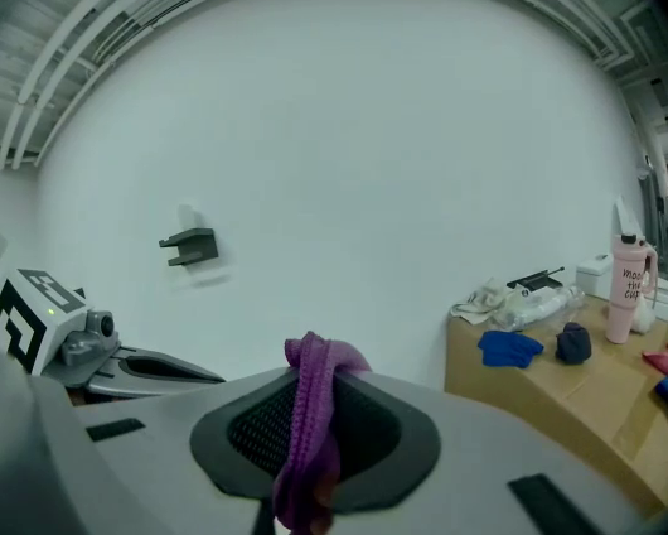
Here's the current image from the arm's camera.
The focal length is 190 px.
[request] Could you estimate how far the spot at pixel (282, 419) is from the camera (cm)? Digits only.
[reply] 7
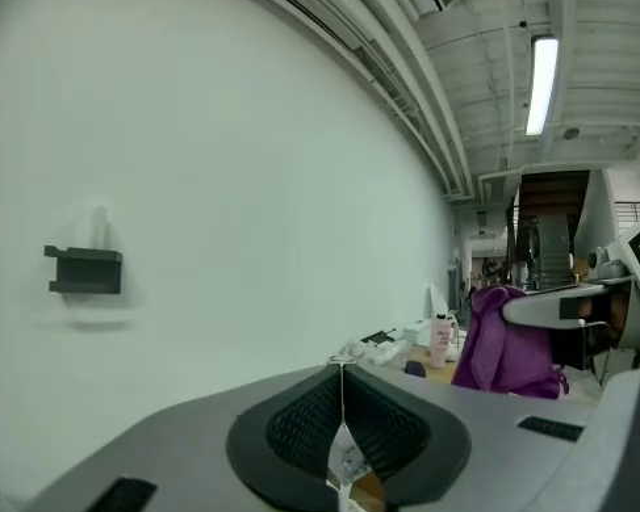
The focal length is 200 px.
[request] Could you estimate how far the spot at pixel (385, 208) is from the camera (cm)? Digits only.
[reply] 130
